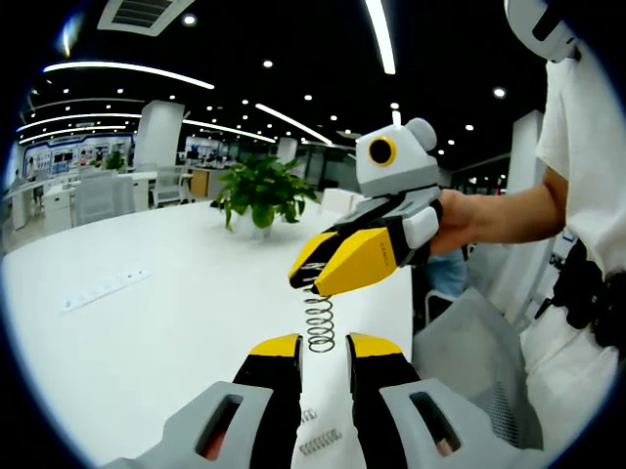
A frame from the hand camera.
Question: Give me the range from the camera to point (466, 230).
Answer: 193 mm

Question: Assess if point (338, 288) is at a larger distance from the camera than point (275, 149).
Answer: no

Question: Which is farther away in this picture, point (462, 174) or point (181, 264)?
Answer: point (462, 174)

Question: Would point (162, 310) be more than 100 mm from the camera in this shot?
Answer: yes

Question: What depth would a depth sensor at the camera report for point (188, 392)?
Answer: 172 mm

